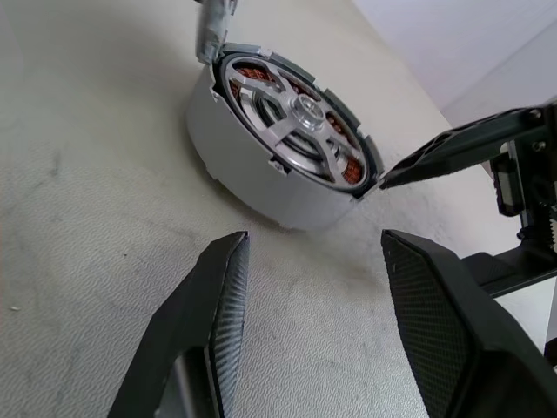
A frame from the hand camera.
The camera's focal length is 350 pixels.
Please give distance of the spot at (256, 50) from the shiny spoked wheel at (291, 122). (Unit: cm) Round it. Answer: ~5 centimetres
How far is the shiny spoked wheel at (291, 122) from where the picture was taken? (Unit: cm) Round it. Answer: ~16 centimetres
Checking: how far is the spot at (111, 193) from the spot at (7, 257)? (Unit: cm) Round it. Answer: ~4 centimetres
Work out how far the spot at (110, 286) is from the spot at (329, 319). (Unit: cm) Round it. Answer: ~9 centimetres
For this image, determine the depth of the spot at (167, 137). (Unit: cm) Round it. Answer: ~15 centimetres
